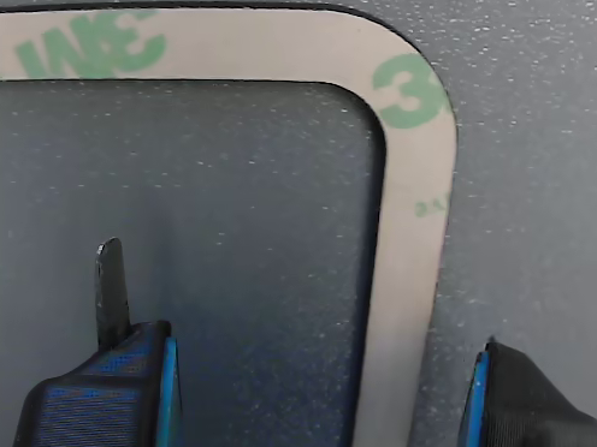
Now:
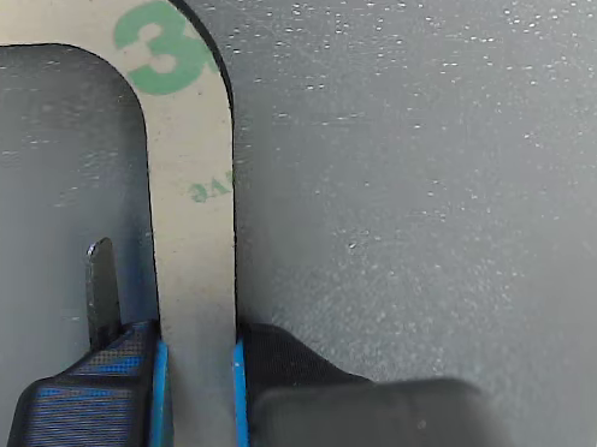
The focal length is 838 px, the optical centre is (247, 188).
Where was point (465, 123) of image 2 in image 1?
[574, 180]
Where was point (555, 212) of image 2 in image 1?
out of view
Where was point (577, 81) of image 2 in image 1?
out of view
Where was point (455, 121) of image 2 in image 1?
[566, 179]
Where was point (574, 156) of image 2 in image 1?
out of view
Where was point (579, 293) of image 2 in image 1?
out of view
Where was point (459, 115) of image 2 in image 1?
[569, 174]
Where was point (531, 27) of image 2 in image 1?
out of view
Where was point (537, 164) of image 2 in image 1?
out of view
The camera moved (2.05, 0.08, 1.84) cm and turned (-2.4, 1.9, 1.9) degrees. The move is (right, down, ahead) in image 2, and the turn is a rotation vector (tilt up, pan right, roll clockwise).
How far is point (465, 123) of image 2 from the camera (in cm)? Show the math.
In image 1: (574, 180)
Lens distortion: too large to triangulate
Depth ≈ 11.8 cm
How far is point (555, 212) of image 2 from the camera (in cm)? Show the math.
In image 1: out of view, so can't triangulate
Depth ≈ 12.6 cm
